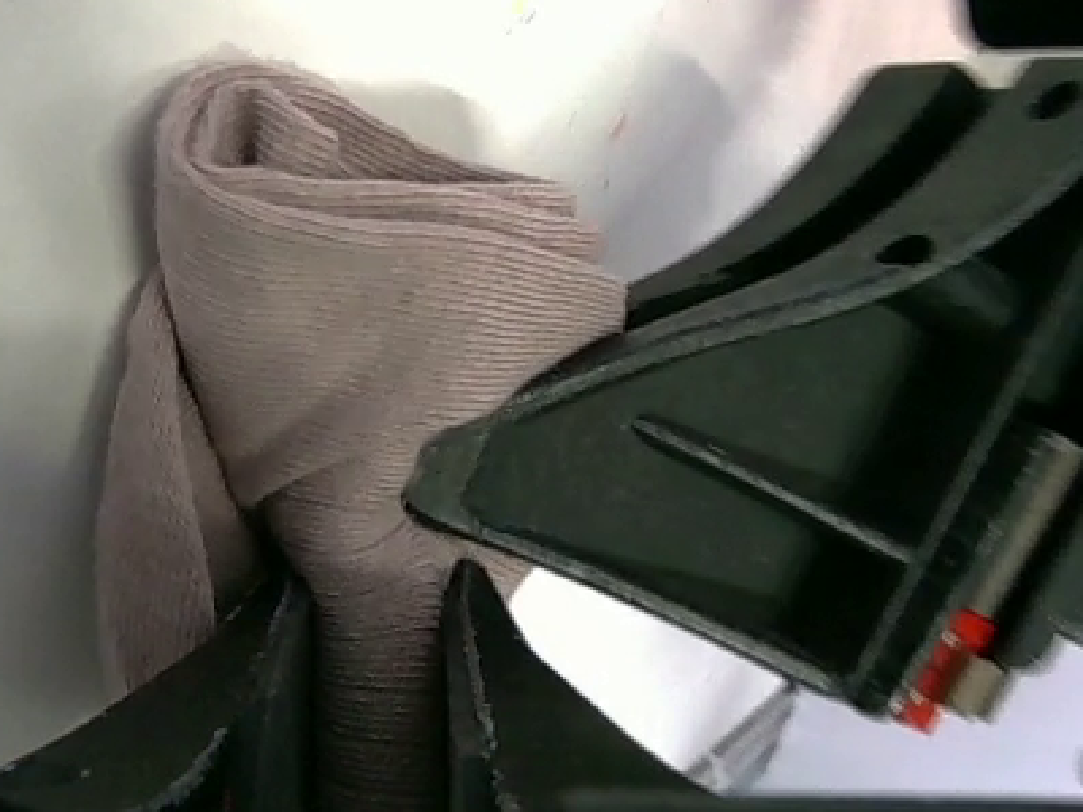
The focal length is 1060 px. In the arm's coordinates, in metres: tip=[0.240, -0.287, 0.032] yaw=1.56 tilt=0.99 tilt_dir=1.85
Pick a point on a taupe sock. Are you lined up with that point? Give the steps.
Taupe sock: at (356, 290)
Where the gripper would land if it went straight down: (268, 517)
Offset right in the image: about -0.002 m
Offset up in the image: about 0.046 m
Image right, in the arm's axes = (cos(yaw), sin(yaw)) = (cos(1.56), sin(1.56)) = (0.011, 1.000)
Image up, in the arm's axes = (-sin(yaw), cos(yaw)) = (-1.000, 0.011)
Move = offset right * image right + offset up * image up = -0.002 * (0.011, 1.000) + 0.046 * (-1.000, 0.011) = (-0.046, -0.001) m
Goal = tip + move = (0.240, -0.287) + (-0.046, -0.001) = (0.194, -0.288) m
Length of the move = sqrt((-0.046)^2 + (-0.001)^2) = 0.046 m
Lined up (within 0.02 m)? 0.046 >= 0.02, so no
